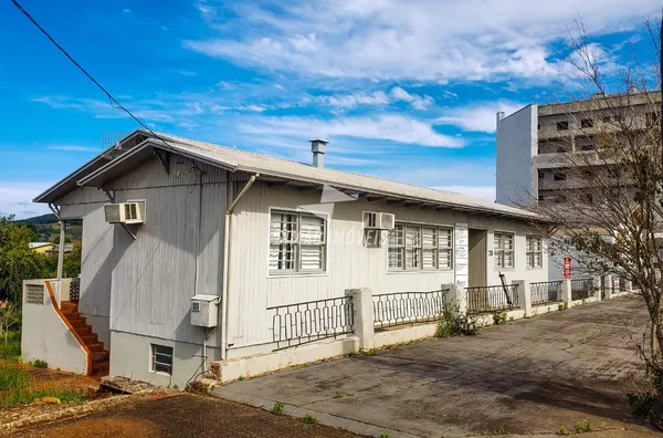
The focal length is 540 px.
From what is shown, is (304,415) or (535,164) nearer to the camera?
(304,415)

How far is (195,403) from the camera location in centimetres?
719

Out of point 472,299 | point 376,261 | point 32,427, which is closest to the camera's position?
point 32,427

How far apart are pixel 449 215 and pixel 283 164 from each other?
5.18 m

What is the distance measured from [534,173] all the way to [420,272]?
34639mm

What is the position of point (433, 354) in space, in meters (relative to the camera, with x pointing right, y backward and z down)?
(1.87, -9.95, 2.48)

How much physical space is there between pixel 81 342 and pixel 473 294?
9890 millimetres

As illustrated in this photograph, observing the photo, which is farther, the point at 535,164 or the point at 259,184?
the point at 535,164

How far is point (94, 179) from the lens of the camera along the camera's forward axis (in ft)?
35.9

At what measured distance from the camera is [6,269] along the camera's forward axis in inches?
931

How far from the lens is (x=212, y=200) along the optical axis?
30.0 ft

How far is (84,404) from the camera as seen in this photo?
7.01 meters

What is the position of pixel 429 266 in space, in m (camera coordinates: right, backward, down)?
(2.56, -14.22, 1.23)

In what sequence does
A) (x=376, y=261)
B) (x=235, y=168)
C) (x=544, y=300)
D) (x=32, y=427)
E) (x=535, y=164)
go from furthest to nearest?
(x=535, y=164) > (x=544, y=300) > (x=376, y=261) > (x=235, y=168) > (x=32, y=427)

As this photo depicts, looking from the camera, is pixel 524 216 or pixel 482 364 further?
pixel 524 216

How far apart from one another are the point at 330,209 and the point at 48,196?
8.84 meters

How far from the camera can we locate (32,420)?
6367mm

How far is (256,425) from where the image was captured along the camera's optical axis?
20.4ft

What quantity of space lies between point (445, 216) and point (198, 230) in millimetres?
7525

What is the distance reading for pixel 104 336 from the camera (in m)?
13.4

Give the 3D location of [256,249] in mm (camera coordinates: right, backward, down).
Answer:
(-1269, -9250, 517)

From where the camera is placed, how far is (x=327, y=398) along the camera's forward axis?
7.07 metres

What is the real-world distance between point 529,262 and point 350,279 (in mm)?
10406
